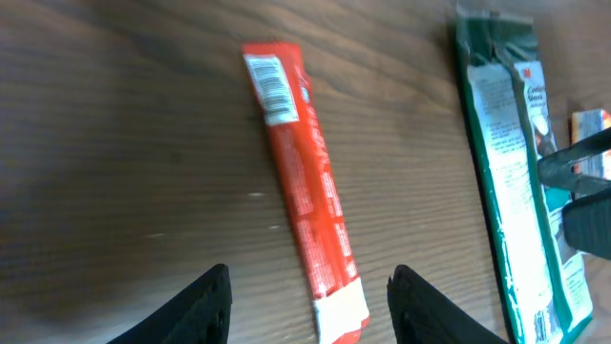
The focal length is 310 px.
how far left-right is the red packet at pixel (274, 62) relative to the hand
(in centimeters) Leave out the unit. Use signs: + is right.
-1.5
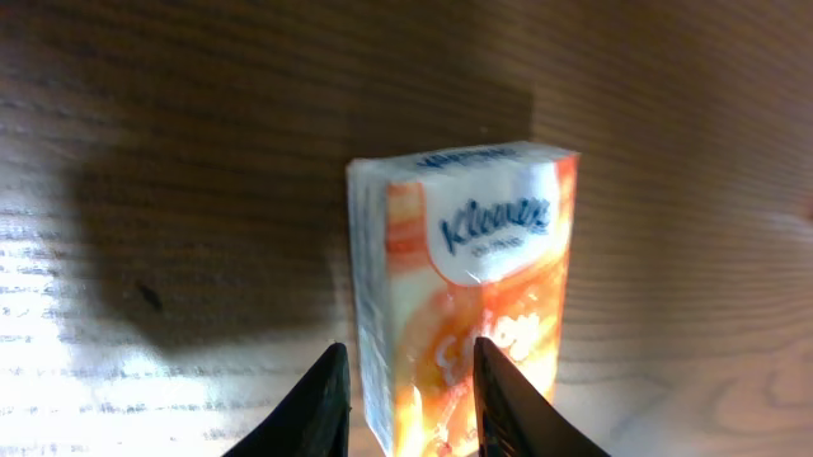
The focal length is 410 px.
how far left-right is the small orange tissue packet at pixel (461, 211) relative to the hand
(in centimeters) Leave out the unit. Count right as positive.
1.3
